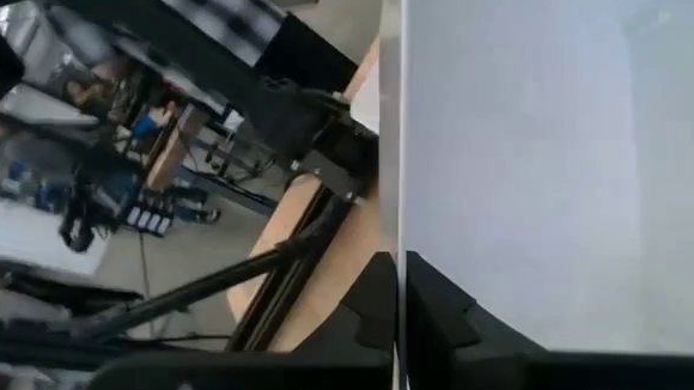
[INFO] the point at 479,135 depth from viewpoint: 0.182 m.
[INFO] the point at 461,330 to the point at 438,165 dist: 0.128 m.
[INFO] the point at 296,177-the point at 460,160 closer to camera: The point at 460,160.
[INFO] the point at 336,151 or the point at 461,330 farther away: The point at 336,151.
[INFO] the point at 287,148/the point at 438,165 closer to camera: The point at 438,165.
